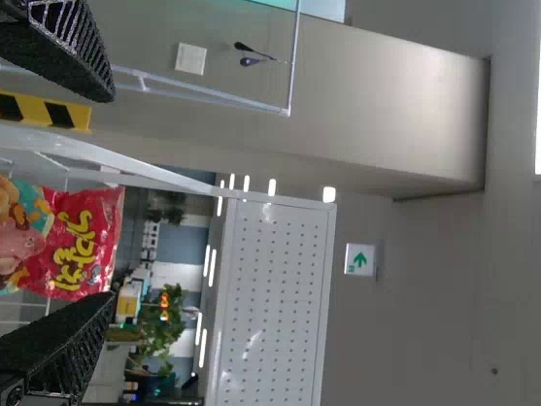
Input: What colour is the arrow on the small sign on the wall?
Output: Green
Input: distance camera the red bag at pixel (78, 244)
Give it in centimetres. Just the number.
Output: 49
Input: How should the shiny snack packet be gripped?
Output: Grip it gently so that the packet doesn't burst and the contents aren't crushed.
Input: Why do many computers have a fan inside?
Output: The fan moves air over the hot parts to keep them from overheating.
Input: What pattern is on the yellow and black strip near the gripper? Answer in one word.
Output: Stripes
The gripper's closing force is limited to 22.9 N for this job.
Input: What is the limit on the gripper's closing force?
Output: 22.9 N
